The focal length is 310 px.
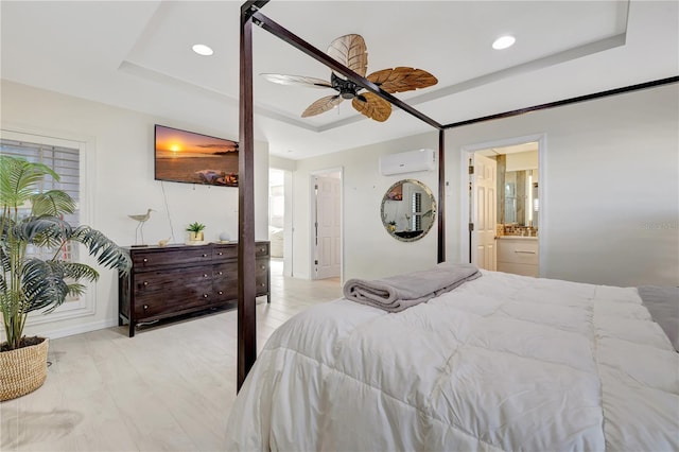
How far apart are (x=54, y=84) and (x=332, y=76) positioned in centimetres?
267

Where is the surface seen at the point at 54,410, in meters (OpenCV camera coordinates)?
(-1.69, 1.09, 1.82)

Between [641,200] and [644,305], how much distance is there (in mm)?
2100

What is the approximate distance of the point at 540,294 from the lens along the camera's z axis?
170 centimetres

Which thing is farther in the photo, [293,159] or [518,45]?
[293,159]

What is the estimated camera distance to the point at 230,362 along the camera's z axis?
243 cm

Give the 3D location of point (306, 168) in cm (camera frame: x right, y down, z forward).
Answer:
(-66, -114, 604)

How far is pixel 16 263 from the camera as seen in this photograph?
2.07 metres

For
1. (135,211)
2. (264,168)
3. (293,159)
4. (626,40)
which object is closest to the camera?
(626,40)

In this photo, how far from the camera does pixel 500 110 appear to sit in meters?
3.45

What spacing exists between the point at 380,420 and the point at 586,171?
351 centimetres

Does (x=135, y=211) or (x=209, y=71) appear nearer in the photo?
(x=209, y=71)

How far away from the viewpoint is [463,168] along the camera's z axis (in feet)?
13.3

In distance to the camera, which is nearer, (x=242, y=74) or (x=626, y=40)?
(x=242, y=74)

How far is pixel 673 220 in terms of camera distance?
9.11 feet

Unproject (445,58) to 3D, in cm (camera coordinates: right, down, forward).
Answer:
(88, -139, 254)

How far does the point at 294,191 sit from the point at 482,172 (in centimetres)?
351

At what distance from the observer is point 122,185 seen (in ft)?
11.1

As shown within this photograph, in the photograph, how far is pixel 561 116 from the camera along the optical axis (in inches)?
130

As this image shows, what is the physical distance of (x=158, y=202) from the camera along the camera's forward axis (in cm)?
364

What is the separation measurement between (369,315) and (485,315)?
0.52 meters

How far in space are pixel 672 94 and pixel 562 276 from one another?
6.26 ft

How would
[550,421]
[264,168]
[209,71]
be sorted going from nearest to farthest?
[550,421], [209,71], [264,168]
